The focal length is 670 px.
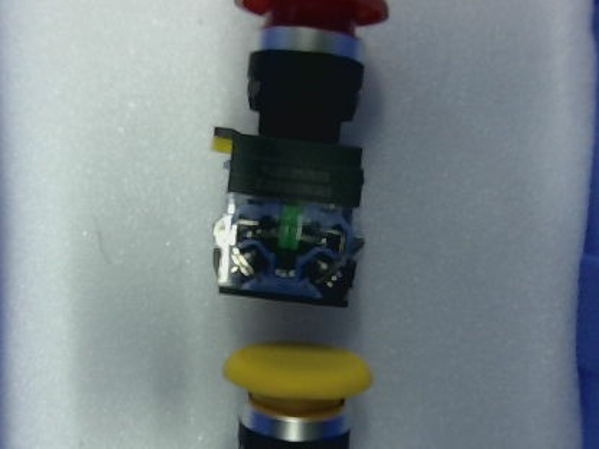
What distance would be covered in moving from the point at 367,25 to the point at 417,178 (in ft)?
0.156

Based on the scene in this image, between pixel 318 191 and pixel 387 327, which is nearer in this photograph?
pixel 318 191

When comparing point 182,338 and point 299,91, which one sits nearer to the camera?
point 299,91

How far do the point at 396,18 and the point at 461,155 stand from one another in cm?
4.4

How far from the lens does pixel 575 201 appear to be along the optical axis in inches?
7.94

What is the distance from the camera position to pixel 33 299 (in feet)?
0.640

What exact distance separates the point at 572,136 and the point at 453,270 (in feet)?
0.171

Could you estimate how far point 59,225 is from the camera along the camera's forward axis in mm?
195

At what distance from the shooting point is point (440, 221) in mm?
201

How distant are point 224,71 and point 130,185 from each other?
43mm

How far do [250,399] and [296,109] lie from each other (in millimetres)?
76

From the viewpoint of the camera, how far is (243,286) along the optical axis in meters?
0.168

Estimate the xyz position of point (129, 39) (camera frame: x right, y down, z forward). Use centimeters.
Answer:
(-4.9, -5.3, 19.5)

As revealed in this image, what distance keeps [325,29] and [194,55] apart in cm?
4.9

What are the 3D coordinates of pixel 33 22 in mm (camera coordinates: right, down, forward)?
(-76, -58, 193)

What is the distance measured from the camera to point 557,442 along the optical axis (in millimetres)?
204

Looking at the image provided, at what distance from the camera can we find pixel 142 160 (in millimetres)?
196

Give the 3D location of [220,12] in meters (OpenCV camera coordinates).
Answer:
(-0.023, -0.061, 0.197)

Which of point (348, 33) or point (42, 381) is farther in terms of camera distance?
point (42, 381)

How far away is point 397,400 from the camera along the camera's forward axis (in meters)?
0.202

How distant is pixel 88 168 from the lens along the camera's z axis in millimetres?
196
